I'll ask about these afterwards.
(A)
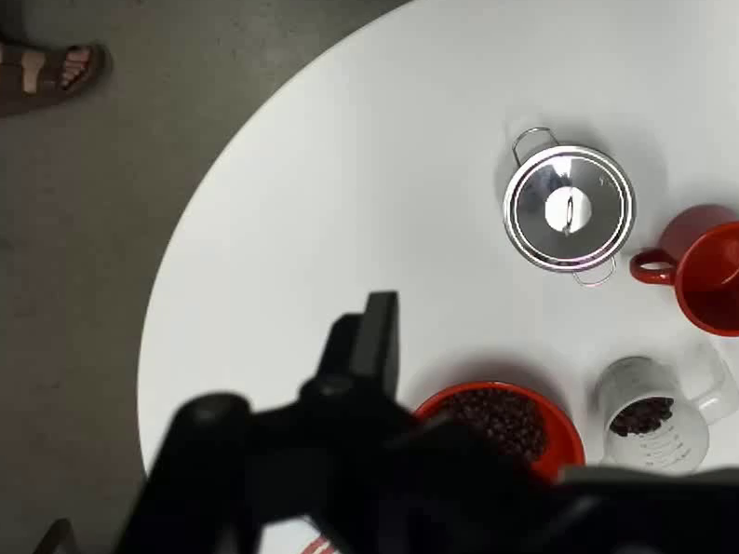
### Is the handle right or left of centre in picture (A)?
Right.

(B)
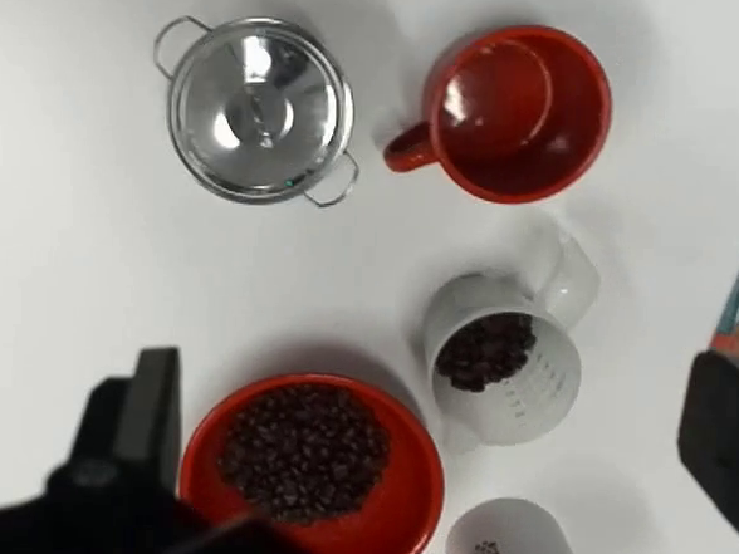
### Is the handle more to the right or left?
Left.

